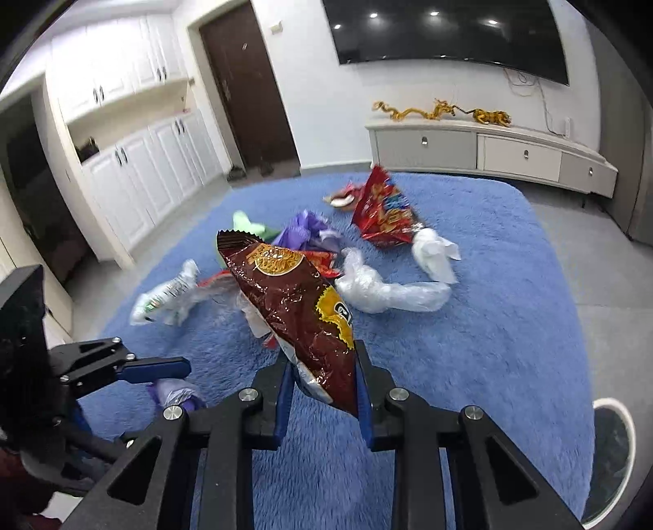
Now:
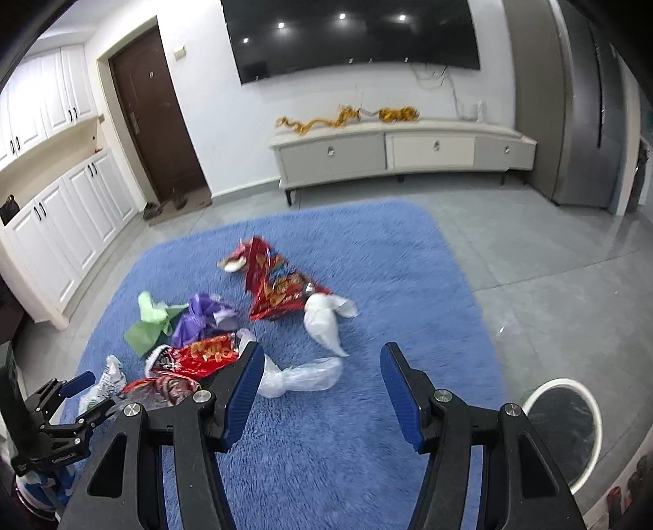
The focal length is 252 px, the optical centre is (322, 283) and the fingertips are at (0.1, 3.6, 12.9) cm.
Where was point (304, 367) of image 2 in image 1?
[413, 285]
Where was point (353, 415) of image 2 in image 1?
[452, 346]
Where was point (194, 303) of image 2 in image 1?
[301, 218]
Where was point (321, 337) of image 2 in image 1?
[428, 266]
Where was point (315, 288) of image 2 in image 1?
[425, 226]
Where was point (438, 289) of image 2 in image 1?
[536, 256]
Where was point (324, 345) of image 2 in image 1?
[430, 275]
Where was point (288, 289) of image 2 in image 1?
[399, 221]
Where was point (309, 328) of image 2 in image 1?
[418, 255]
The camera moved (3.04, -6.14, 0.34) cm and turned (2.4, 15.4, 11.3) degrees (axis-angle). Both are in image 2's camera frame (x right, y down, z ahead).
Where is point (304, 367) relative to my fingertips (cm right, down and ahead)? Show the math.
Match in image 1: (413, 285)
Lens distortion: small
Corrected for the turn = (413, 285) rotated by (-2.4, -15.4, -11.3) degrees = (342, 285)
Disparity in y = 285 - 367 = -82 px
Pixels from centre = 285 - 283 = 2 px
Depth = (focal length * move down - pixels from centre * move ahead) / disparity = (252 * (-6.14) - 2 * 0.34) / (-82) = (-1547.28 - 0.68) / (-82) = -1547.96 / (-82) = 18.9 cm
Right of the camera ~ -1.4 cm
Down from the camera ~ 6.5 cm
Offset = (right, down, depth) - fingertips = (-1.4, 6.5, 18.9) - (0.1, 3.6, 12.9) = (-1.5, 2.9, 6.0) cm
Would closing now pinch that exact spot? no
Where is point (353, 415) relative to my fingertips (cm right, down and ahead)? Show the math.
Match in image 1: (452, 346)
Lens distortion: too large to triangulate
Estimated depth ~ 16.5 cm
Right of the camera ~ 2.3 cm
Down from the camera ~ 9.7 cm
Offset = (right, down, depth) - fingertips = (2.3, 9.7, 16.5) - (0.1, 3.6, 12.9) = (2.2, 6.1, 3.6) cm
Would closing now pinch that exact spot? no
